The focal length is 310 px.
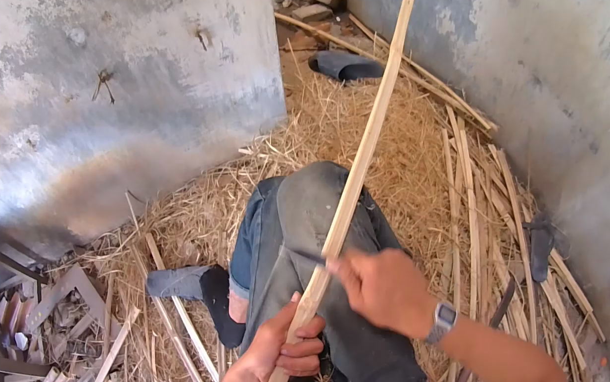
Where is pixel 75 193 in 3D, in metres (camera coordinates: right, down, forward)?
(-0.706, 0.009, 0.748)

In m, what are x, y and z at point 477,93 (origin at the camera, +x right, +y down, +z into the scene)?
(0.643, -0.362, 0.966)

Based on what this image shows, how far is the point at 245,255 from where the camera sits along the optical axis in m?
0.585

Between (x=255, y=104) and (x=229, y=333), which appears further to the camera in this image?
(x=255, y=104)

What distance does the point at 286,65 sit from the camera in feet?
4.282

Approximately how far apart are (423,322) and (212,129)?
770 mm

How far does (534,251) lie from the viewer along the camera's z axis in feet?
2.539

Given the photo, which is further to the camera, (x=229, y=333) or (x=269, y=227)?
(x=229, y=333)

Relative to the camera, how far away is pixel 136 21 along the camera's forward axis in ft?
1.609

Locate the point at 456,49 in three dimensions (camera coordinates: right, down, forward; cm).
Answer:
(57.4, -53.6, 96.5)

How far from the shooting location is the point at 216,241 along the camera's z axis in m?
0.914

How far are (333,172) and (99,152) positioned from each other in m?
0.671

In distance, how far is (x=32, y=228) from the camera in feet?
2.402

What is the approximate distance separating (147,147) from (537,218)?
4.098ft

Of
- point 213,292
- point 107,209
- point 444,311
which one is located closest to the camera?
point 444,311

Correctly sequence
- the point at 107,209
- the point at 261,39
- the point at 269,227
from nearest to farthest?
1. the point at 269,227
2. the point at 261,39
3. the point at 107,209

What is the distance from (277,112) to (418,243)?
0.588 m

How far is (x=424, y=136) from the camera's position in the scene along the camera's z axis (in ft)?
3.175

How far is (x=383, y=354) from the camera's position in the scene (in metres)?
0.377

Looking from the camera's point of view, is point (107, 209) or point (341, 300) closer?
point (341, 300)

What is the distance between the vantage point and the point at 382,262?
0.346 meters

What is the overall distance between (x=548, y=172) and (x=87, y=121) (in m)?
1.375

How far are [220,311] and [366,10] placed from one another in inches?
58.83
